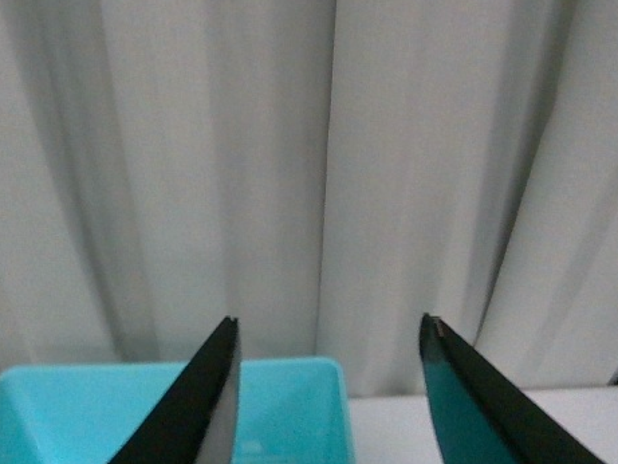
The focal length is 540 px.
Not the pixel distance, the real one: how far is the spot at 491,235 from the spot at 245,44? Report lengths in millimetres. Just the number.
208

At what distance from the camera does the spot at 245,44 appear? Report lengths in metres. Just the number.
0.283

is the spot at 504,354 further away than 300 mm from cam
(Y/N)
Y

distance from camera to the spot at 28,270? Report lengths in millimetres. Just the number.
357

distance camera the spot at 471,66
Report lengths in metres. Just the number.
0.295

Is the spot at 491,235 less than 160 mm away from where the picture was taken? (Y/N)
N

